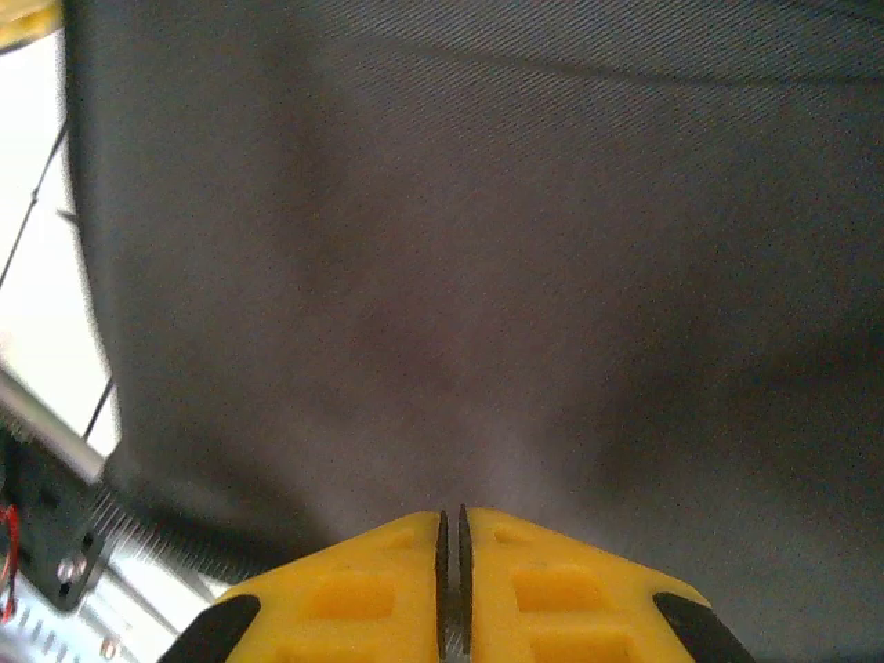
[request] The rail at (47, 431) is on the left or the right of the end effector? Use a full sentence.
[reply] To reach the rail at (47, 431), the hand has to go left.
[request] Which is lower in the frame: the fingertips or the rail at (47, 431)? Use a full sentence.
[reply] In the frame, the fingertips appear lower than the rail at (47, 431).
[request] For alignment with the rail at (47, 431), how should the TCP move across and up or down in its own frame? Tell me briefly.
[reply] Shift 0.229 metres to the left and 0.115 metres down.
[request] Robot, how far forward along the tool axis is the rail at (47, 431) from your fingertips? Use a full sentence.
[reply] The axial distance from the jaws to the rail at (47, 431) is 0.185 metres.
